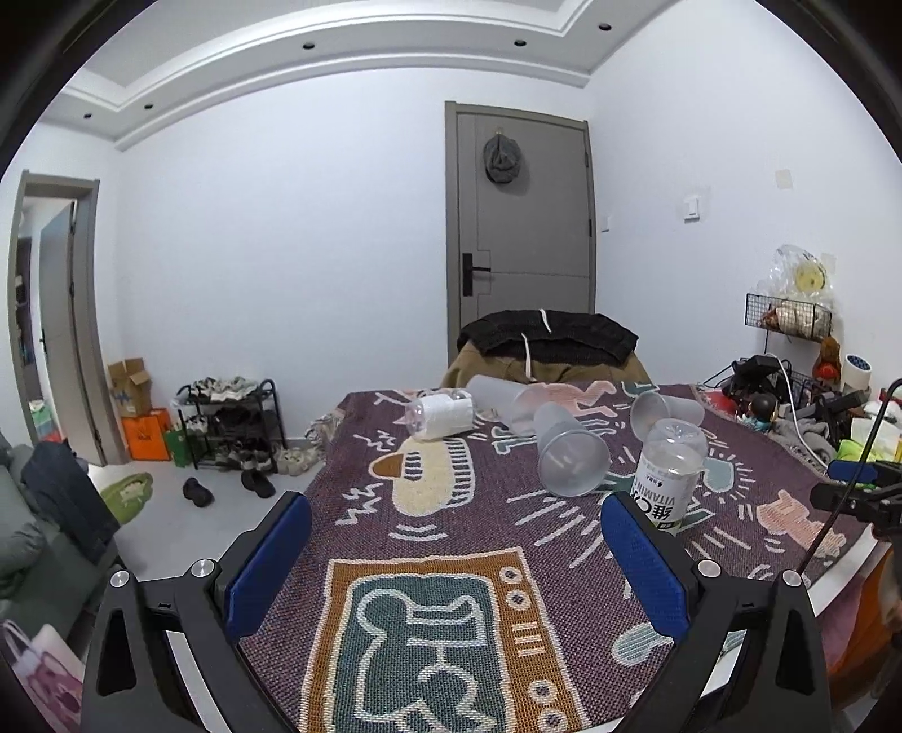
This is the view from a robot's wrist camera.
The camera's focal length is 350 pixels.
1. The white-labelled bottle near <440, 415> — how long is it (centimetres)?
11.8 cm
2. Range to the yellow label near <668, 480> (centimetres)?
24.7 cm
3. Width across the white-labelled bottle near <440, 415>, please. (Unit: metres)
0.077 m
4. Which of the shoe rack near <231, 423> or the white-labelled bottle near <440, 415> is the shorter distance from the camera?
the white-labelled bottle
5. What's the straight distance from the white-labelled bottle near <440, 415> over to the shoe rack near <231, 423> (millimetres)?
1710 mm
